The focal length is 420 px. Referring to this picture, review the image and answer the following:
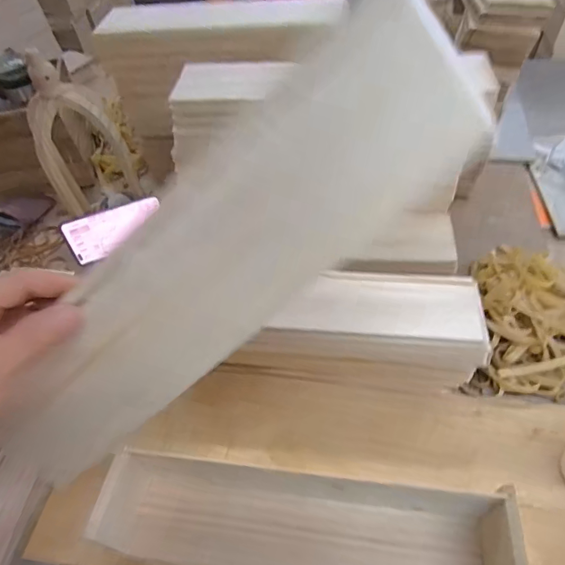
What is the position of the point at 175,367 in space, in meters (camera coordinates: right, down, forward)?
(-0.070, 0.056, 0.273)

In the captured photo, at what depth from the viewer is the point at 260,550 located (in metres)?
0.431

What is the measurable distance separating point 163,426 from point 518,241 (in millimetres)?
661

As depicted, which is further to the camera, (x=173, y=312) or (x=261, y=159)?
(x=173, y=312)

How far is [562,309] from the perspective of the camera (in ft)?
1.880

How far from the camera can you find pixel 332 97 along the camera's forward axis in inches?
8.61

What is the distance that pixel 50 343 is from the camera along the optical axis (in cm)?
25.3

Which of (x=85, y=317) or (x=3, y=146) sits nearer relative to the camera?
(x=85, y=317)

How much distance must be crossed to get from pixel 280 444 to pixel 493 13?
2.119ft

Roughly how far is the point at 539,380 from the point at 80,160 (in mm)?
911

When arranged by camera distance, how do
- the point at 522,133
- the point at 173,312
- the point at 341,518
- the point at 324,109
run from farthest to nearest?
the point at 522,133 > the point at 341,518 > the point at 173,312 > the point at 324,109

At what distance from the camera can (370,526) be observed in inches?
16.57

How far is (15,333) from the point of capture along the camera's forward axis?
237 mm

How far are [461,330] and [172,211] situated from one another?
14.30 inches

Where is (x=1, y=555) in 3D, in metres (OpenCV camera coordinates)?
(-0.306, 0.298, 0.437)

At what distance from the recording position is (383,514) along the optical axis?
0.423m

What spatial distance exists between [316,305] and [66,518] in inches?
15.76

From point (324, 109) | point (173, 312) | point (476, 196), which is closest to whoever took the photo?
point (324, 109)

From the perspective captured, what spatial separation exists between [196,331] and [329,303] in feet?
0.814

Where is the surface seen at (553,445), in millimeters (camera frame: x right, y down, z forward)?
(326, 197, 484)

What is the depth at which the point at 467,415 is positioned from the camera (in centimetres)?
52.0

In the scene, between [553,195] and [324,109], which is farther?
[553,195]

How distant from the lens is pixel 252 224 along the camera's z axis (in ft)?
0.800
